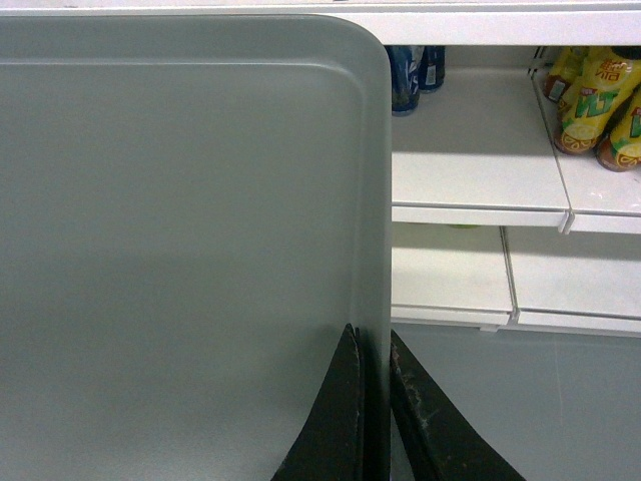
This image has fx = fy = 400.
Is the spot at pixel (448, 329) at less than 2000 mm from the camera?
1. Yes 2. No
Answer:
1
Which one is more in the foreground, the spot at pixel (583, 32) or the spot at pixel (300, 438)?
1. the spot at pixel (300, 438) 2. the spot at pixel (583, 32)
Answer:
1
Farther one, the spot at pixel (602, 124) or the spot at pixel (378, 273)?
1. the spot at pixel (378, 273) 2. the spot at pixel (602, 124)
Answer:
2
